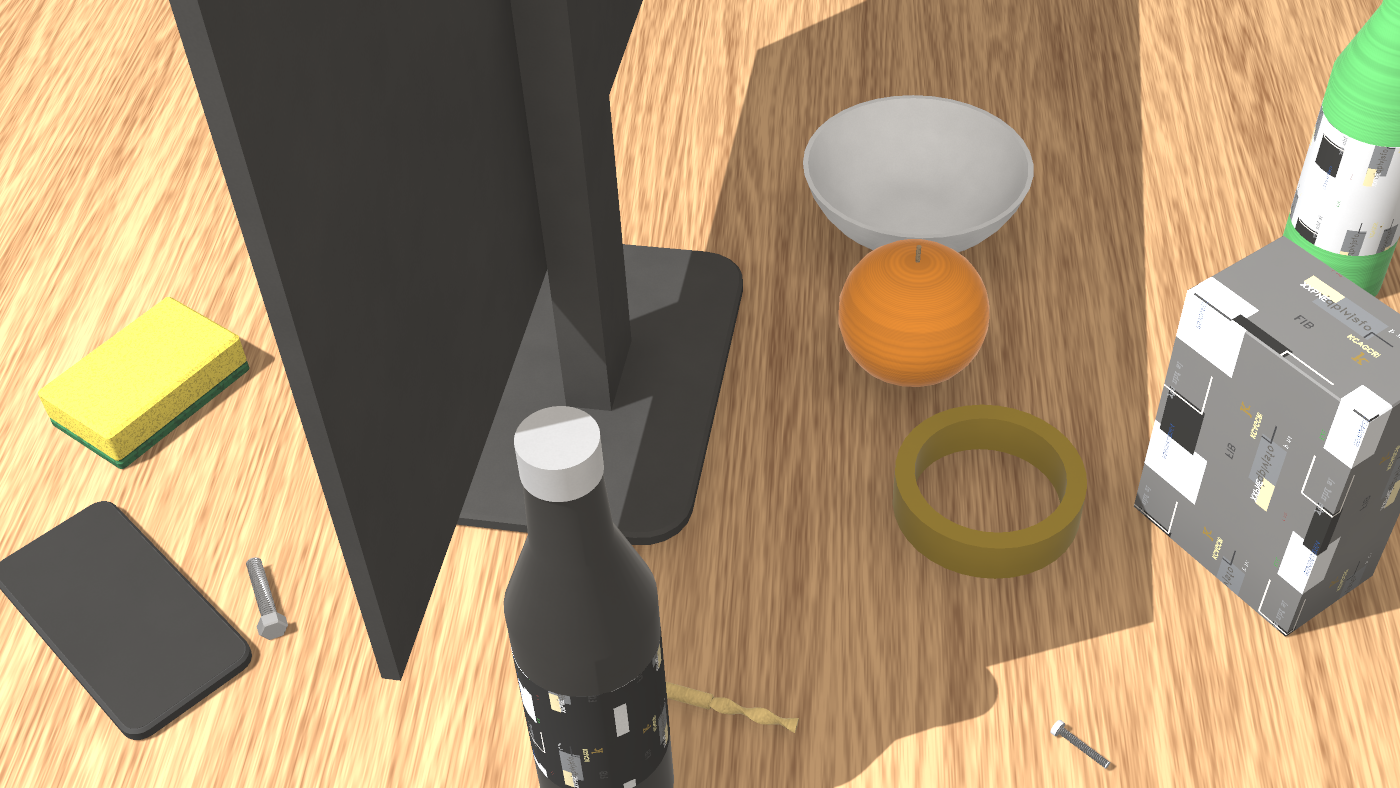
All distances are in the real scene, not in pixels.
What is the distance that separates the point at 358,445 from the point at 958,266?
0.393 m

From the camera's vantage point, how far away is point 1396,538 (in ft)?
2.643

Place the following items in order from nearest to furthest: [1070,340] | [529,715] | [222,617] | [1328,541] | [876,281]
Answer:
1. [529,715]
2. [1328,541]
3. [222,617]
4. [876,281]
5. [1070,340]

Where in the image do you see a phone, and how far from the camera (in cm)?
[122, 619], 78.8 cm

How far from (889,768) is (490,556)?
22.9cm

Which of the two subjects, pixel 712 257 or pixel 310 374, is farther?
pixel 712 257

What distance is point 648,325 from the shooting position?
917 mm

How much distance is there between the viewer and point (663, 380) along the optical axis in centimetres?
88.6

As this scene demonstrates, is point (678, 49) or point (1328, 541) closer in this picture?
point (1328, 541)

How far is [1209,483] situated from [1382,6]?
265 mm

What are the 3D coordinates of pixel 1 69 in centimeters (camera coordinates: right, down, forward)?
(-49.2, -22.8, 113.4)

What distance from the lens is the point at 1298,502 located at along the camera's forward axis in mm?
716

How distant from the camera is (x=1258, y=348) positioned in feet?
2.278

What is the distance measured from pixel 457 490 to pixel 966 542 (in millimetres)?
252

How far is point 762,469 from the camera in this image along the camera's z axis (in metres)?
0.852

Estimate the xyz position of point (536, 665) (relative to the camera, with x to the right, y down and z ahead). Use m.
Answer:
(-0.062, 0.104, 0.616)

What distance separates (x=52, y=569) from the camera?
811 mm

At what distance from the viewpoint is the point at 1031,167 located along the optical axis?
94.8 cm
